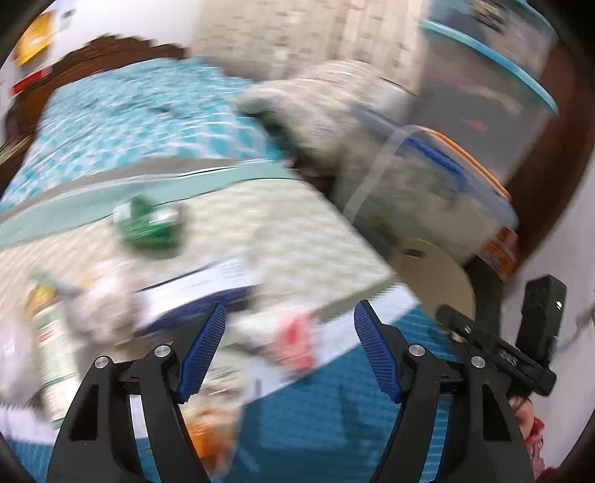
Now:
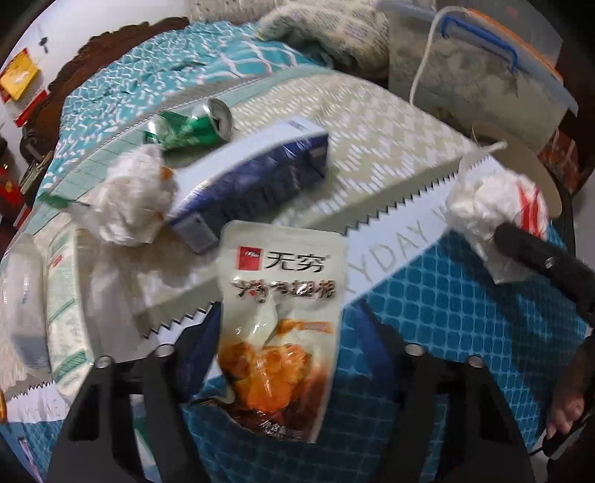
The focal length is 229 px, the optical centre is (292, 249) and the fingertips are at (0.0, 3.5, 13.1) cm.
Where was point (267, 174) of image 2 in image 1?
[201, 312]
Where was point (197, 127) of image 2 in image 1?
[159, 233]
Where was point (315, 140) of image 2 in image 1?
[238, 293]
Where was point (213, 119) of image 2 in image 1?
[173, 224]
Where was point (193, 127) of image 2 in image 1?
[156, 233]
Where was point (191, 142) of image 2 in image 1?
[154, 240]
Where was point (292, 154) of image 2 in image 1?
[220, 299]
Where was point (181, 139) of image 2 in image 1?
[146, 237]
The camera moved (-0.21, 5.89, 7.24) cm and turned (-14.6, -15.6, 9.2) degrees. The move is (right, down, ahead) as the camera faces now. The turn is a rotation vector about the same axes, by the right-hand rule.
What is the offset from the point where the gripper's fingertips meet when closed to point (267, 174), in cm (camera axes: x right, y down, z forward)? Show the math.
Same point in image 1: (201, 312)
Lens distortion: too large to triangulate
Depth ≈ 13.8 cm
Right of the camera ≈ -1.5 cm
Down from the camera ≈ -4.8 cm
From the fingertips = (right, down, depth) − fingertips = (-1.5, -4.8, 13.8) − (0.0, 3.5, 13.1) = (-1.5, -8.3, 0.7) cm
Between the fingers? no
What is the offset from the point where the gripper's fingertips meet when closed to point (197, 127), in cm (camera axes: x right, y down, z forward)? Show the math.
Same point in image 1: (159, 233)
Lens distortion: too large to triangulate
Depth ≈ 19.6 cm
Right of the camera ≈ -9.7 cm
Down from the camera ≈ -12.5 cm
From the fingertips = (right, down, depth) − fingertips = (-9.7, -12.5, 19.6) − (0.0, 3.5, 13.1) = (-9.7, -16.0, 6.5) cm
Between the fingers? no
